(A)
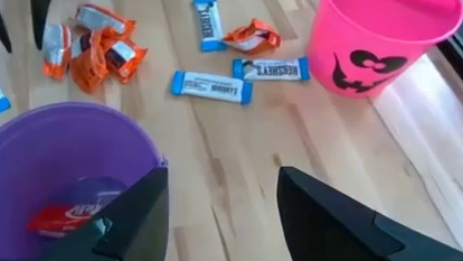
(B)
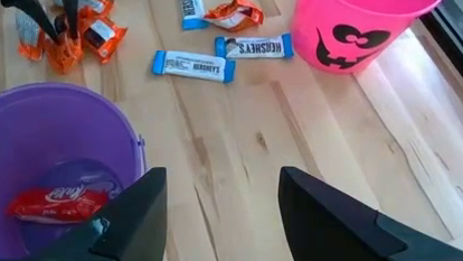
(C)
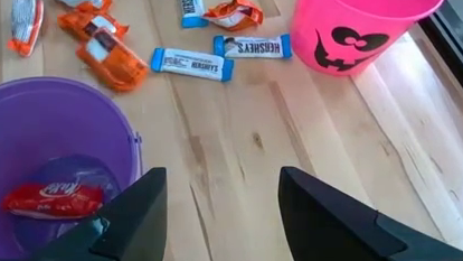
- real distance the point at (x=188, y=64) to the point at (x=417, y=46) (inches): 12.0
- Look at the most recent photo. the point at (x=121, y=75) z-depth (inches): 15.5
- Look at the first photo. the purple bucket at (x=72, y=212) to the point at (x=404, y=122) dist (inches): 15.1
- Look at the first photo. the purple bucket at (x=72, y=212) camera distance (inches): 12.9
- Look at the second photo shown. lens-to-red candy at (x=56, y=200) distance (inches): 12.5
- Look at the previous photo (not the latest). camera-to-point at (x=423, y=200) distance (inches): 15.5
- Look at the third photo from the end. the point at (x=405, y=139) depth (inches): 17.3
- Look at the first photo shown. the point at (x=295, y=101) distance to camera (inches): 17.7
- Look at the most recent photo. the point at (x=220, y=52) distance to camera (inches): 17.3
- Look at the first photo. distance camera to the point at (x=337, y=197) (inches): 3.4
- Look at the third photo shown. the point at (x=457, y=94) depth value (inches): 18.4
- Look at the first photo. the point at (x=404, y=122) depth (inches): 17.8
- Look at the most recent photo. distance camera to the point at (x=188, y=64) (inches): 16.5
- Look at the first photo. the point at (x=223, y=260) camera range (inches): 13.7
